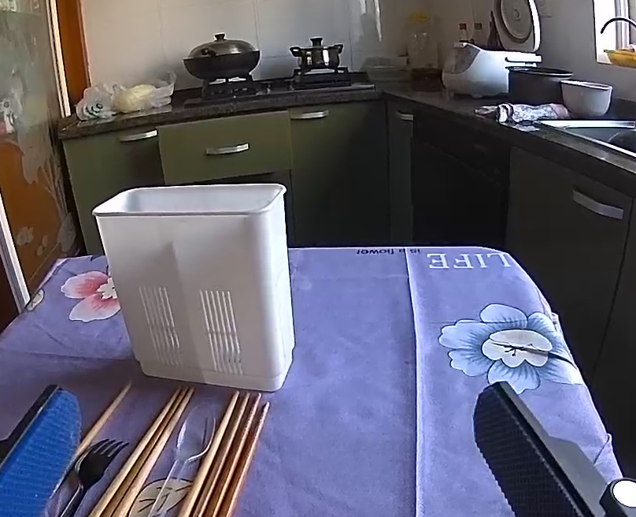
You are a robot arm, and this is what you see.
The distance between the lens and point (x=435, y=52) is 7.4 feet.
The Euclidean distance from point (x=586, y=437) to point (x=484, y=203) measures 3.1 feet.
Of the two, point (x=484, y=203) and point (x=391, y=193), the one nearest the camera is point (x=484, y=203).
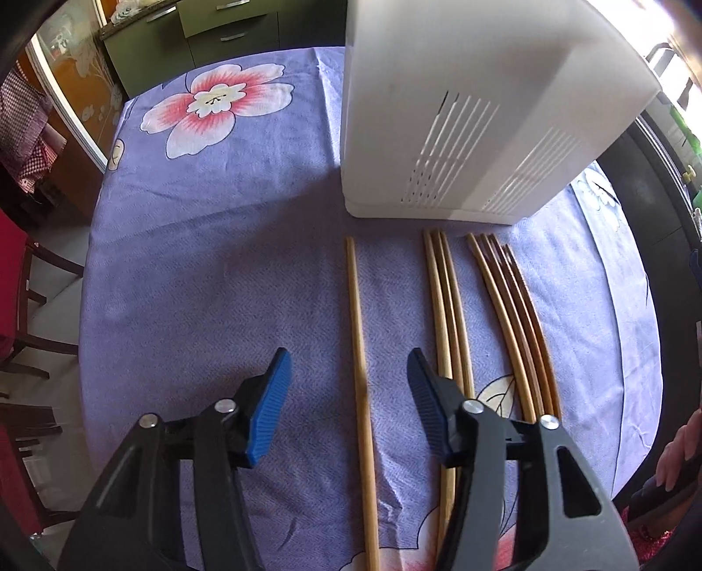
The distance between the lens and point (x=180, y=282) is 0.5 feet.
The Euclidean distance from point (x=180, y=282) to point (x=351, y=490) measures 0.5 feet.
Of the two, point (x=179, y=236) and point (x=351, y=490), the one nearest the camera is point (x=351, y=490).
